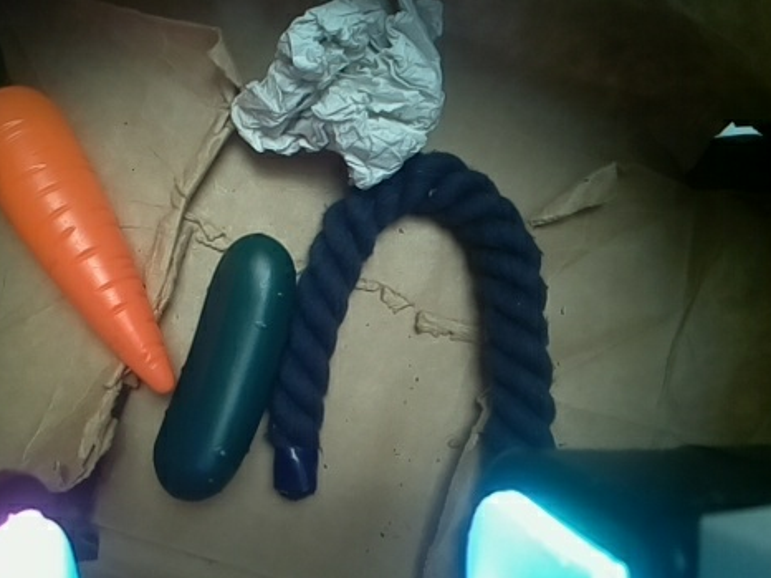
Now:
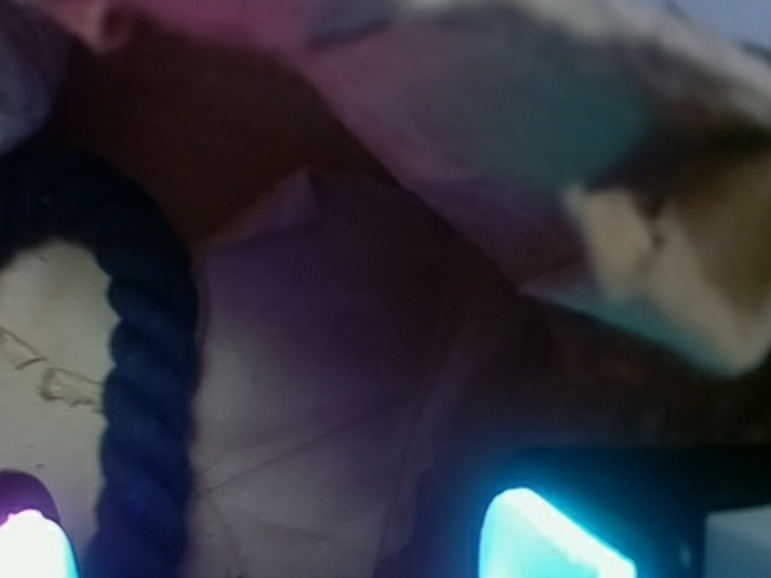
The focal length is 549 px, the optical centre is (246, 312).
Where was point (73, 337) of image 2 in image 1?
[434, 287]
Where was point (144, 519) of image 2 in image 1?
[525, 407]
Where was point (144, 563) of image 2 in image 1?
[526, 435]
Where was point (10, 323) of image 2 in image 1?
[388, 280]
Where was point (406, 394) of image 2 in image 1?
[664, 319]
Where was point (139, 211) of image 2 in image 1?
[491, 196]
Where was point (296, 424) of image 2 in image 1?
[595, 342]
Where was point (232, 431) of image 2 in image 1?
[555, 348]
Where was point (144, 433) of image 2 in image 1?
[520, 351]
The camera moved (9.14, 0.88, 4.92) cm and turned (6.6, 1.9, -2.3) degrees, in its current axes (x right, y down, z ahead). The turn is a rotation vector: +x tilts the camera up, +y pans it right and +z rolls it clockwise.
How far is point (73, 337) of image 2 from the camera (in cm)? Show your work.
Same point in image 1: (434, 287)
Lens distortion: small
With the camera's turn undone = (434, 287) rotated by (-6.6, -1.9, 2.3) degrees = (414, 357)
Parallax in x = 414 − 73 = 341 px
Pixels from centre = 414 − 246 = 168 px
Depth = (focal length × move right − pixels from centre × move ahead) ÷ parallax = (549 × 9.14 − 168 × 4.92) ÷ 341 = (5017.86 − 826.56) ÷ 341 = 4191.3 ÷ 341 = 12.3 cm
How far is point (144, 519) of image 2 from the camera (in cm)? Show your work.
Same point in image 1: (525, 407)
Lens distortion: small
With the camera's turn undone = (525, 407) rotated by (-6.6, -1.9, 2.3) degrees = (505, 483)
Parallax in x = 505 − 144 = 361 px
Pixels from centre = 505 − 246 = 259 px
Depth = (focal length × move right − pixels from centre × move ahead) ÷ parallax = (549 × 9.14 − 259 × 4.92) ÷ 361 = (5017.86 − 1274.28) ÷ 361 = 3743.58 ÷ 361 = 10.4 cm
